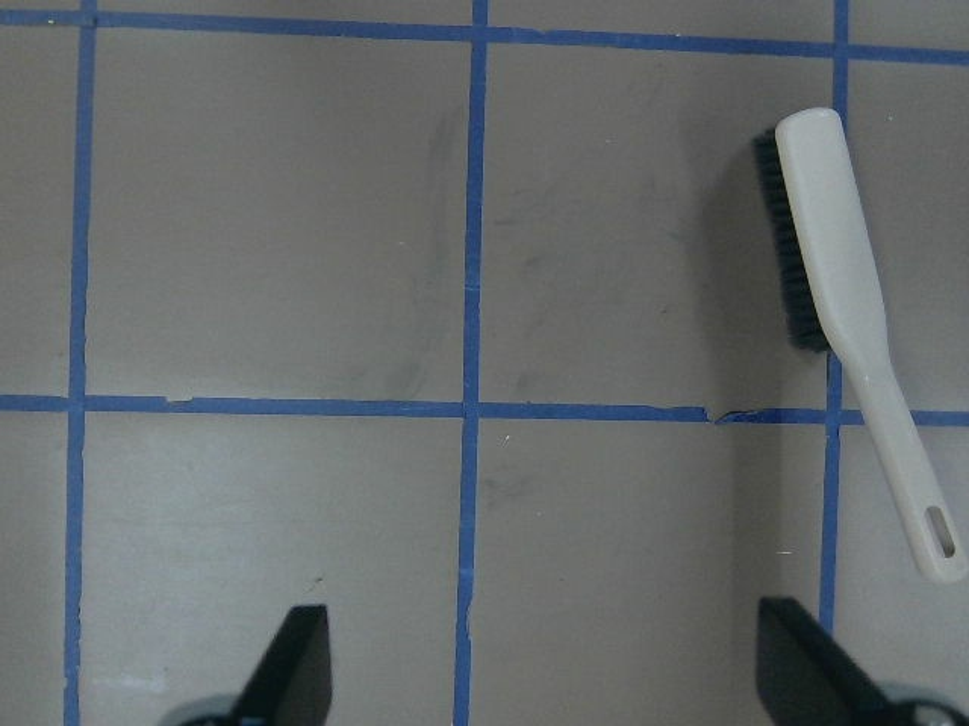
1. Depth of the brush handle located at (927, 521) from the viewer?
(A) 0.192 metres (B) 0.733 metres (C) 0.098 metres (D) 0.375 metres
D
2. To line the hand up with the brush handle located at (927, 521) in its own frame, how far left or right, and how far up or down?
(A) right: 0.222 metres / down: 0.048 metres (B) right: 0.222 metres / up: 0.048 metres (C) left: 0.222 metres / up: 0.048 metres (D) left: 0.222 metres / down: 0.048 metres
A
